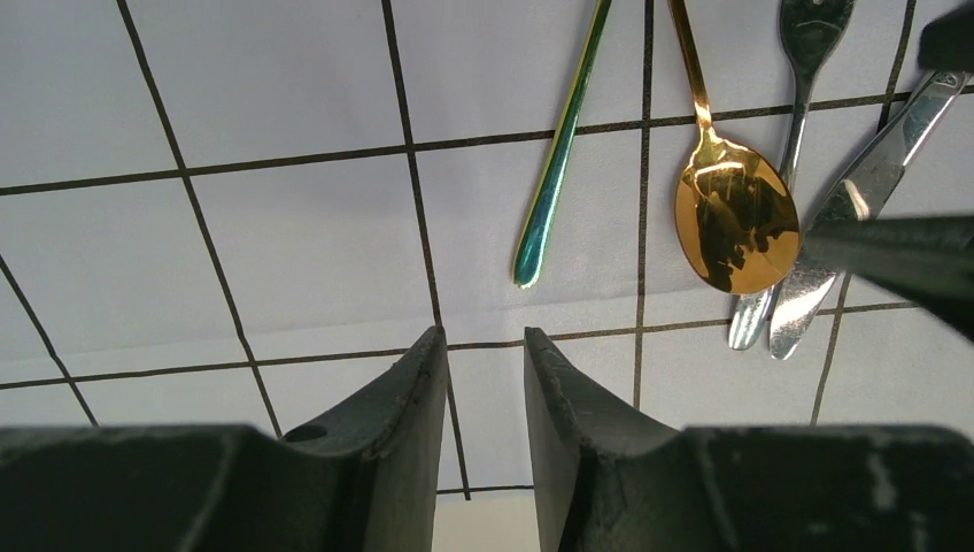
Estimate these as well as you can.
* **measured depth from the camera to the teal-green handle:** 18.7 cm
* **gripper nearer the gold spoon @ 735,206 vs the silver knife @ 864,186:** The gold spoon
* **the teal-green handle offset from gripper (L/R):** 1.7 cm to the right
